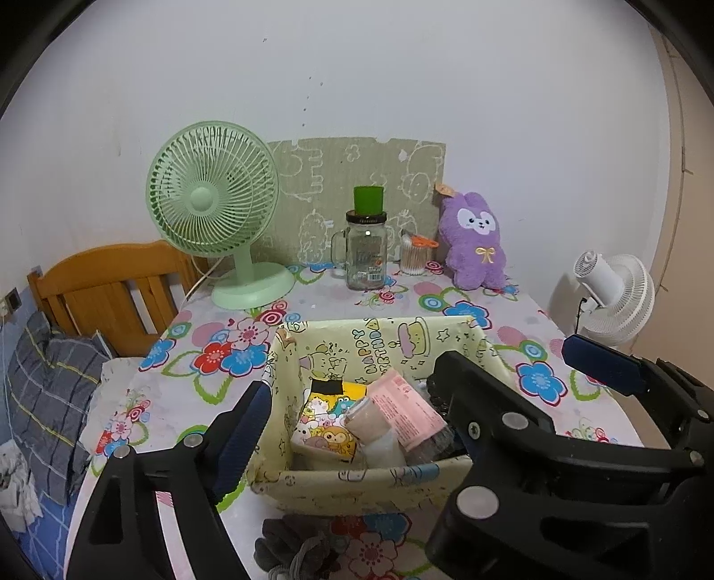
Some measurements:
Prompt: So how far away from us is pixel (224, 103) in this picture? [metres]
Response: ~0.399 m

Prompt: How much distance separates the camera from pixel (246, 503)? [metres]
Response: ~0.188 m

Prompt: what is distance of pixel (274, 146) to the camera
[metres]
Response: ~0.474 m

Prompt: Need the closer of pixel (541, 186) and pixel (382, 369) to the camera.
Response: pixel (382, 369)

